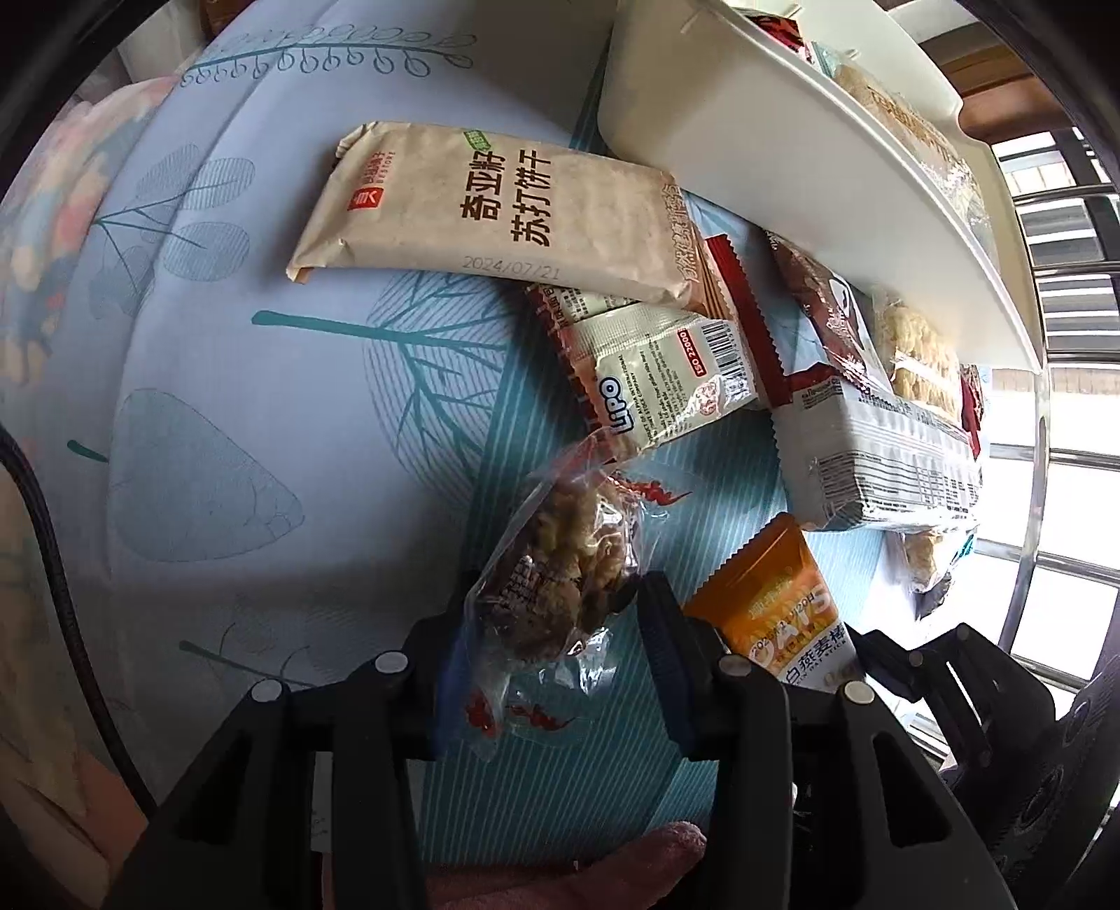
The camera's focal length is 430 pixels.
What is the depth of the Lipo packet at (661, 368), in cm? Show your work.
Actual size ≈ 4.2 cm
Opposite edges: (633, 304), (690, 432)
Size in pixels = sqrt((690 - 633)^2 + (432 - 304)^2) = 140 px
Depth = focal length * actual size / size in pixels = 430 * 4.2 / 140 = 12.9 cm
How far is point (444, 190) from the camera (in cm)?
9.3
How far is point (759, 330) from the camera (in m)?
0.134
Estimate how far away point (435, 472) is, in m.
0.121
